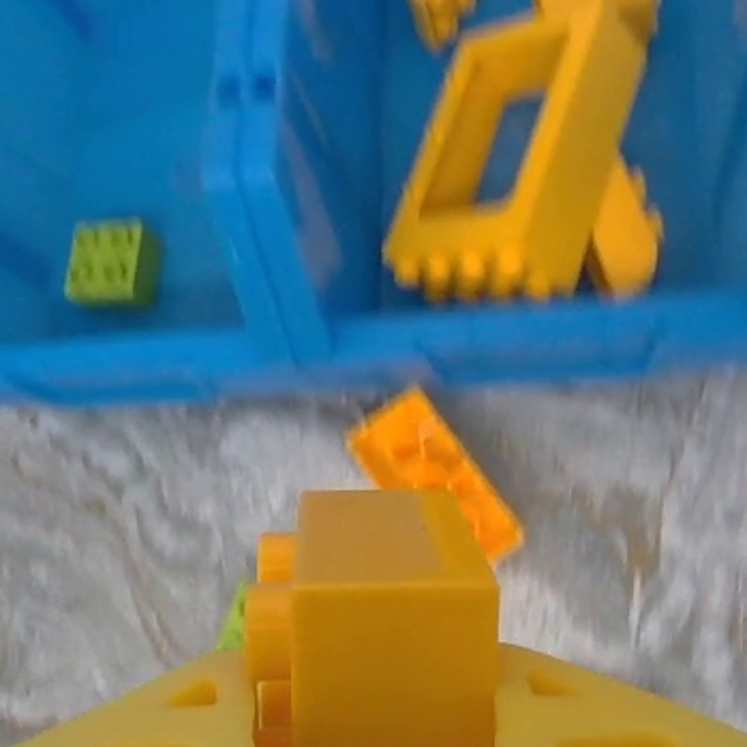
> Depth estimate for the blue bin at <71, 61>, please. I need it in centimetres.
40.1
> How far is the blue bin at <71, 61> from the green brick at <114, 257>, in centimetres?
12.3
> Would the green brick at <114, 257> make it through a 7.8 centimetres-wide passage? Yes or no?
Yes.
